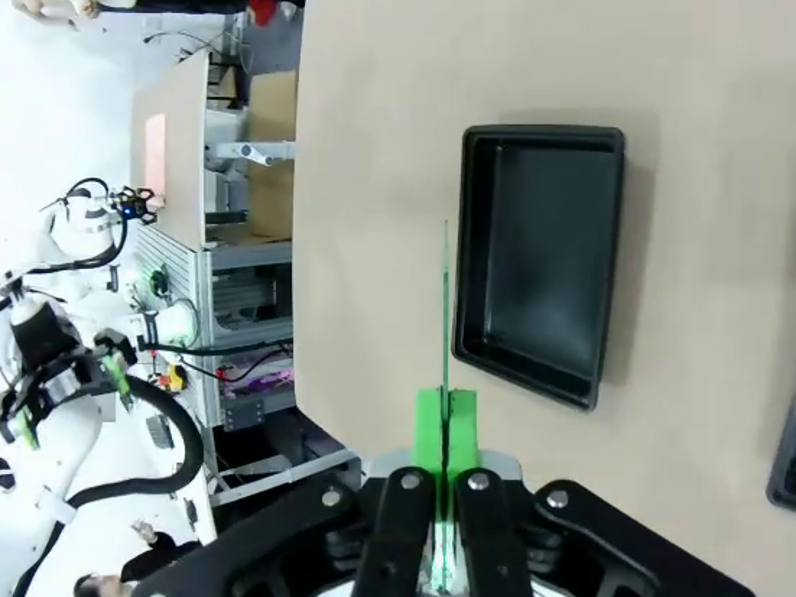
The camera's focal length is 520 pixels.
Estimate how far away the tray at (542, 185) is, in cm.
37.5
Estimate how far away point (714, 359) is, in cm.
29.9
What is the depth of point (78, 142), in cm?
236.3
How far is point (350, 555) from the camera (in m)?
0.100
